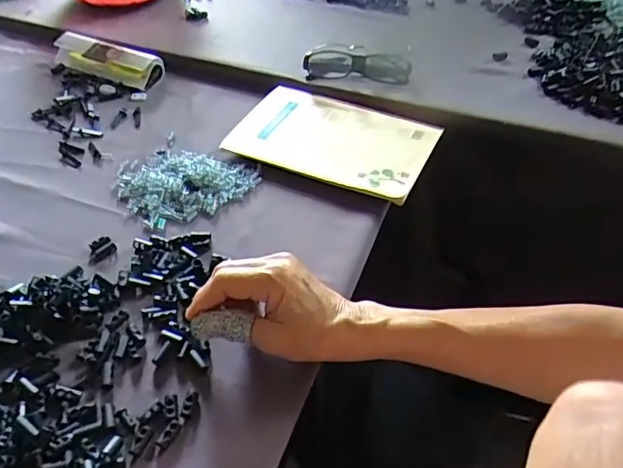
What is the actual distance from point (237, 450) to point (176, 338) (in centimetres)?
10.0

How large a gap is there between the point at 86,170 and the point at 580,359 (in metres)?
0.497

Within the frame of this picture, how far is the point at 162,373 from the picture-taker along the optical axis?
385 mm

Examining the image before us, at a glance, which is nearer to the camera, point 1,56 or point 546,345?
point 546,345

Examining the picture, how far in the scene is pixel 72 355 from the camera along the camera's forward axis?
1.290 ft

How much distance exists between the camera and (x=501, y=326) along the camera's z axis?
373 millimetres

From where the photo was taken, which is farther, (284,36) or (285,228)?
(284,36)

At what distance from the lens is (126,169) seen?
56.0 centimetres

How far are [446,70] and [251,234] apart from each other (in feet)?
1.147

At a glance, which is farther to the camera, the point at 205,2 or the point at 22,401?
the point at 205,2

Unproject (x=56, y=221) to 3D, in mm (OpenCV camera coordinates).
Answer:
(-247, -12, 507)

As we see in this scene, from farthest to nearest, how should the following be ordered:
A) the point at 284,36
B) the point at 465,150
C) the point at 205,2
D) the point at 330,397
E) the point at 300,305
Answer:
the point at 205,2 → the point at 284,36 → the point at 465,150 → the point at 330,397 → the point at 300,305

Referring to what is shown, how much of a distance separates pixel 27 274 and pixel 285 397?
25.7cm

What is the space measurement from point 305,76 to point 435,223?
0.256 metres

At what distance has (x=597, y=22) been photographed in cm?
76.4

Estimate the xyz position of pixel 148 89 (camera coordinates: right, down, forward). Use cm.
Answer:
(-21.5, -19.0, 68.8)

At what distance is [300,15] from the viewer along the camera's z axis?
2.582 ft

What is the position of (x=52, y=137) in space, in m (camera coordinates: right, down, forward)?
(-0.299, -0.111, 0.603)

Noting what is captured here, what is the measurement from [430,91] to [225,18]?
1.185 ft

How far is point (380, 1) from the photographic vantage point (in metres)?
0.842

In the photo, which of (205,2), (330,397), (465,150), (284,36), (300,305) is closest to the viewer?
(300,305)

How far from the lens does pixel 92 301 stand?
0.421 metres

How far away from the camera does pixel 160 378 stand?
38.3 centimetres
